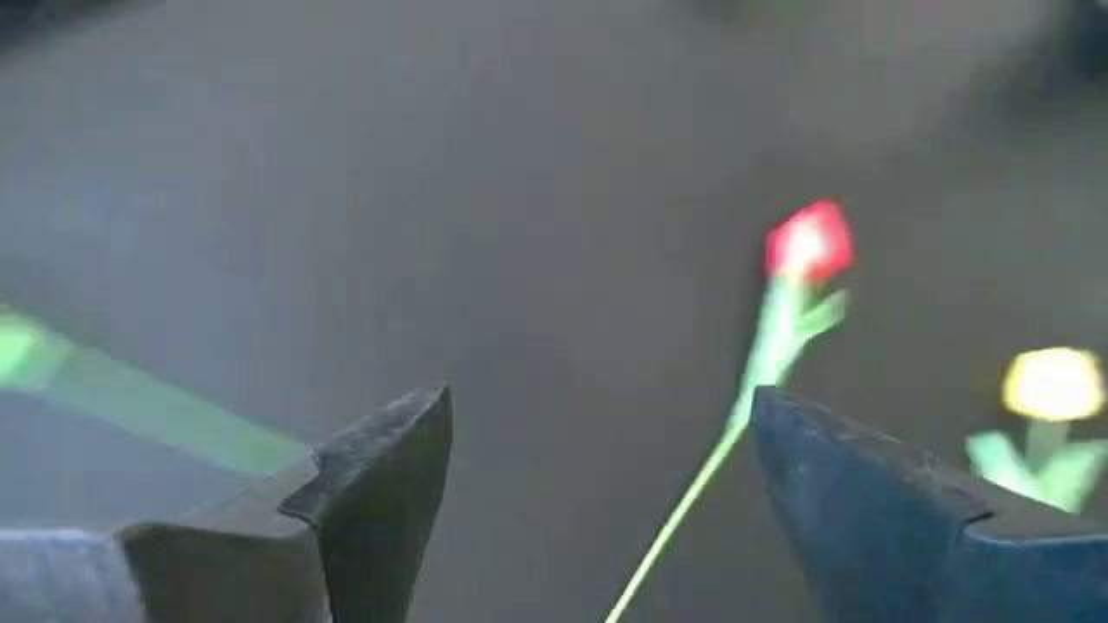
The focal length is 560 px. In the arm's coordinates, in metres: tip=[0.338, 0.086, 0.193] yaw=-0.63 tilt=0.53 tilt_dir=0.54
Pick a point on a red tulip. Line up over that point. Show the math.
Red tulip: pixel (809, 250)
Going straight down, the gripper lands at: (496, 401)
Offset right in the image ≈ 0.186 m
Offset up in the image ≈ 0.089 m
Image right, in the arm's axes = (cos(yaw), sin(yaw)) = (cos(-0.63), sin(-0.63)) = (0.808, -0.589)
Image up, in the arm's axes = (-sin(yaw), cos(yaw)) = (0.589, 0.808)
Move = offset right × image right + offset up × image up = 0.186 × (0.808, -0.589) + 0.089 × (0.589, 0.808) = (0.203, -0.038) m
New position = tip + move = (0.338, 0.086) + (0.203, -0.038) = (0.541, 0.048) m
Length of the move = √(0.203² + (-0.038)²) = 0.207 m
Lined up before the move (within 0.02 m)? 0.207 ≥ 0.02, so no
